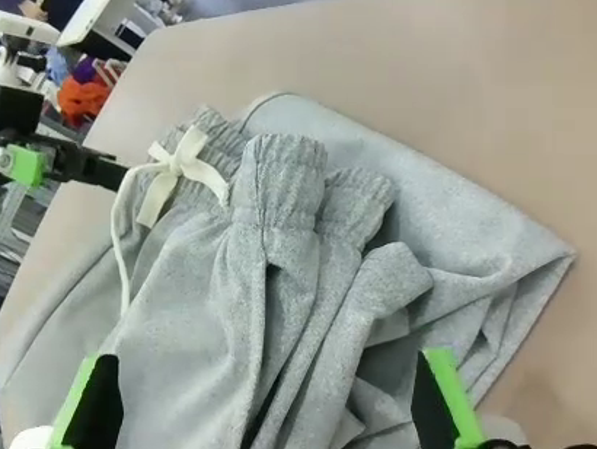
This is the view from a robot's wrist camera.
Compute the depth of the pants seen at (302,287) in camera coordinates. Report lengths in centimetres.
22.4 cm.
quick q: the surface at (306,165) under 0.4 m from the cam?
Yep.
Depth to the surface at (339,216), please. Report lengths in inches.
9.7 in.
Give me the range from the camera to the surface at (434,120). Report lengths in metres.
0.274 m.
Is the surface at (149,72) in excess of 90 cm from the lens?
Nope.
